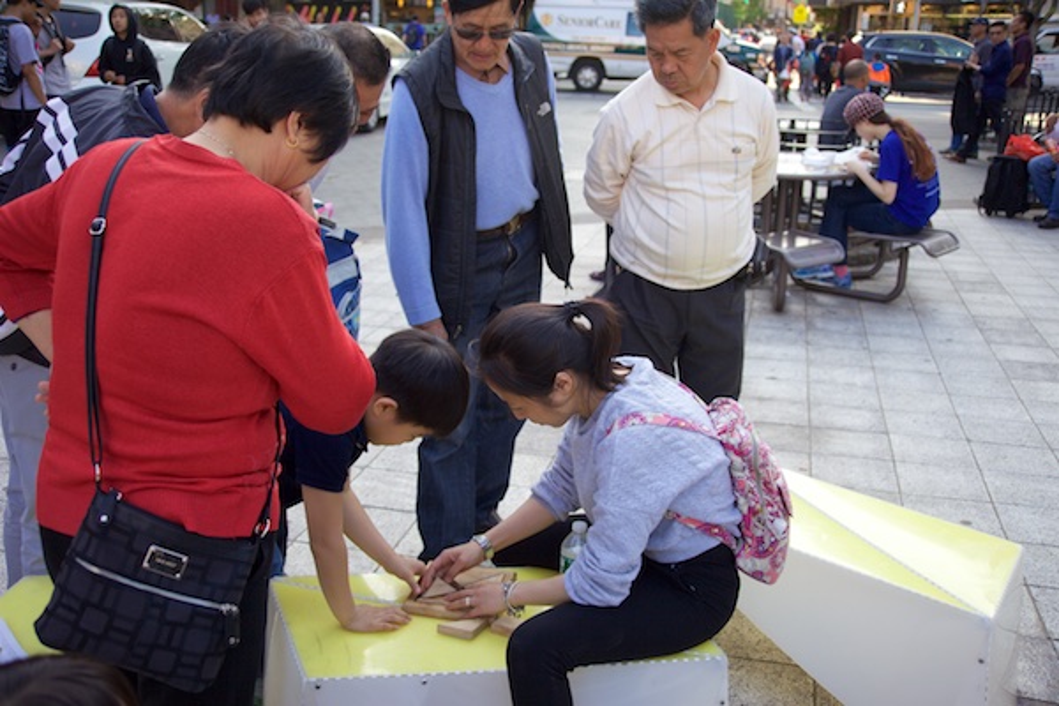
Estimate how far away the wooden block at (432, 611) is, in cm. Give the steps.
Edges: (401, 608), (463, 613)
Physical size ≈ 13.2 cm
Size in the image = √((463 - 401)² + (613 - 608)²) = 62 px
Focal length ≈ 1010 px
Depth = focal length × physical size / size in the image = 1010 × 13.2 / 62 = 215.0 cm
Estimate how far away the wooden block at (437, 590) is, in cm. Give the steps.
Edges: (419, 598), (450, 583)
Physical size ≈ 7.6 cm
Size in the image = √((450 - 419)² + (598 - 583)²) = 34 px
Depth = focal length × physical size / size in the image = 1010 × 7.6 / 34 = 225.8 cm
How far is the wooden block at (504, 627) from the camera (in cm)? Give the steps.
Edges: (489, 629), (522, 619)
Physical size ≈ 7.0 cm
Size in the image = √((522 - 489)² + (629 - 619)²) = 34 px
Depth = focal length × physical size / size in the image = 1010 × 7.0 / 34 = 207.9 cm
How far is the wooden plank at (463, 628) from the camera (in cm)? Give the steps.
Edges: (437, 627), (488, 625)
Physical size ≈ 10.6 cm
Size in the image = √((488 - 437)² + (627 - 625)²) = 51 px
Depth = focal length × physical size / size in the image = 1010 × 10.6 / 51 = 209.9 cm
